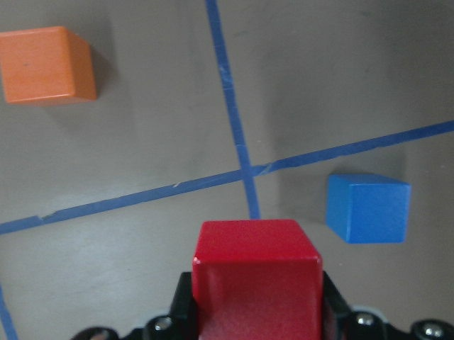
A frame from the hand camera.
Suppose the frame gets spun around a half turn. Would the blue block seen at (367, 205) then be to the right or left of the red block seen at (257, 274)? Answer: left
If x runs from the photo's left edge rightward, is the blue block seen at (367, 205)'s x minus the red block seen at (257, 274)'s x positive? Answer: yes
